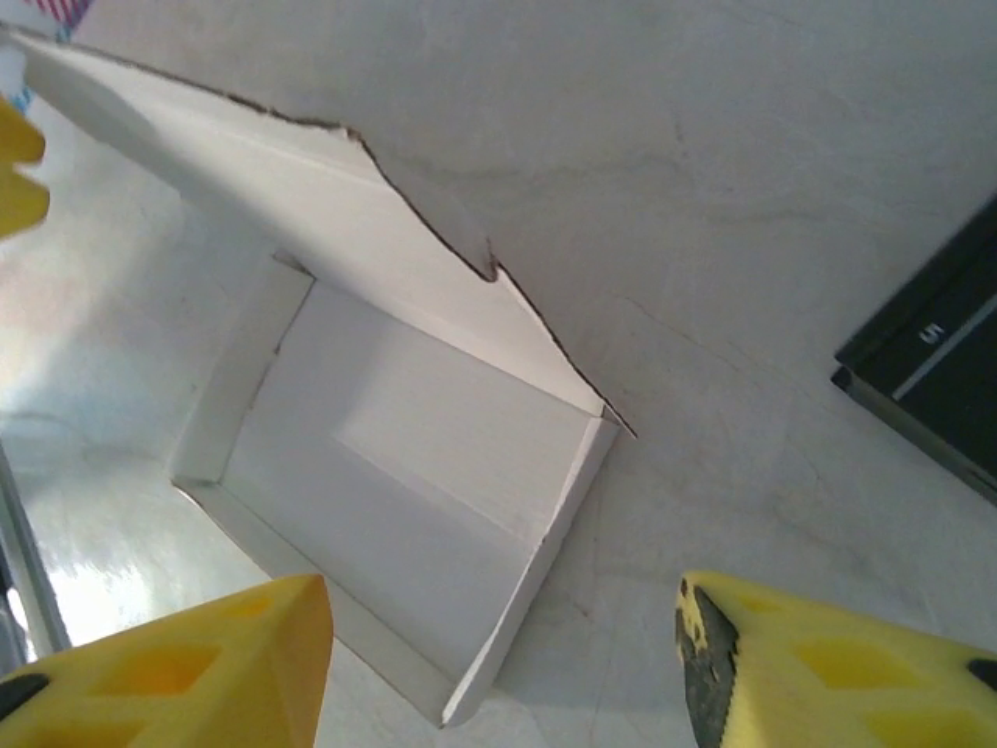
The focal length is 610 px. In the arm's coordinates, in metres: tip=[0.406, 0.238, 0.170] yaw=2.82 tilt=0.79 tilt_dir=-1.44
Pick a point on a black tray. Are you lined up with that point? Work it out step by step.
Black tray: at (935, 374)
Where the gripper would land if lowered vertically: (667, 555)
Gap right in the image ≈ 0.083 m
Gap up in the image ≈ 0.050 m
Image right, in the arm's axes = (cos(yaw), sin(yaw)) = (cos(2.82), sin(2.82)) = (-0.949, 0.316)
Image up, in the arm's axes = (-sin(yaw), cos(yaw)) = (-0.316, -0.949)
Move = gap right × image right + gap up × image up = 0.083 × (-0.949, 0.316) + 0.050 × (-0.316, -0.949) = (-0.095, -0.021) m
Goal = tip + move = (0.406, 0.238) + (-0.095, -0.021) = (0.311, 0.217) m
Length of the move = √((-0.095)² + (-0.021)²) = 0.097 m
Lined up (within 0.02 m)? 0.097 ≥ 0.02, so no
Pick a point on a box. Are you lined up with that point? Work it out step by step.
Box: at (421, 468)
Where the gripper would land if lowered vertically: (667, 555)
Gap right in the image ≈ -0.110 m
Gap up in the image ≈ 0.038 m
Image right, in the arm's axes = (cos(yaw), sin(yaw)) = (cos(2.82), sin(2.82)) = (-0.949, 0.316)
Image up, in the arm's axes = (-sin(yaw), cos(yaw)) = (-0.316, -0.949)
Move = gap right × image right + gap up × image up = -0.110 × (-0.949, 0.316) + 0.038 × (-0.316, -0.949) = (0.092, -0.071) m
Goal = tip + move = (0.406, 0.238) + (0.092, -0.071) = (0.498, 0.167) m
Length of the move = √(0.092² + (-0.071)²) = 0.116 m
Lined up (within 0.02 m)? 0.116 ≥ 0.02, so no
